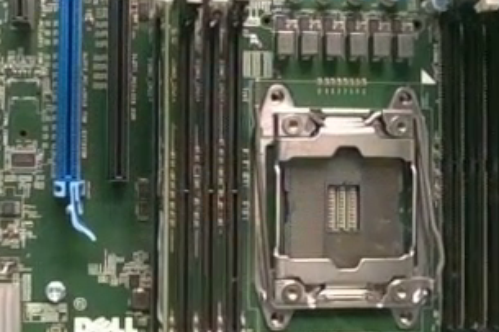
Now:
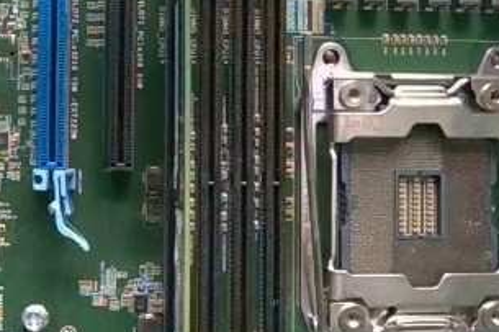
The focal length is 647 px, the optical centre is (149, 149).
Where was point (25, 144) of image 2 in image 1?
[47, 162]
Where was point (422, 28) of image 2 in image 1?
[348, 73]
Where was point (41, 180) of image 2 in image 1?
[60, 189]
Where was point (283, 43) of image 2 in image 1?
[241, 86]
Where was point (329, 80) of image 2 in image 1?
[275, 114]
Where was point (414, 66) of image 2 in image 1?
[341, 102]
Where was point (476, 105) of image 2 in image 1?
[386, 132]
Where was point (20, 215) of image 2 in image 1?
[44, 214]
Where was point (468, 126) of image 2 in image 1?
[379, 148]
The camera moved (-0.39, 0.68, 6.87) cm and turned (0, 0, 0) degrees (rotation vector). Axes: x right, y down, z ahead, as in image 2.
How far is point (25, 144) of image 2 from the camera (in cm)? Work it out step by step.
In image 1: (47, 162)
Lens distortion: small
With the camera's turn undone = (47, 162) rotated by (0, 0, 0) degrees = (47, 162)
Disparity in x = 47 - 25 = 22 px
Pixels from centre = 47 - 149 = -102 px
Depth = (focal length * move right - pixels from centre * move ahead) / disparity = (647 * (-0.39) - (-102) * 6.87) / 22 = (-252.33 - (-700.74)) / 22 = 448.41 / 22 = 20.4 cm
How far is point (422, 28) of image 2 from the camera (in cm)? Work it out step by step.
In image 1: (348, 73)
Lens distortion: small
With the camera's turn undone = (348, 73) rotated by (0, 0, 0) degrees = (348, 73)
Disparity in x = 348 - 422 = -74 px
Pixels from centre = 348 - 149 = 199 px
Depth = (focal length * move right - pixels from centre * move ahead) / disparity = (647 * (-0.39) - 199 * 6.87) / (-74) = (-252.33 - 1367.13) / (-74) = -1619.46 / (-74) = 21.9 cm
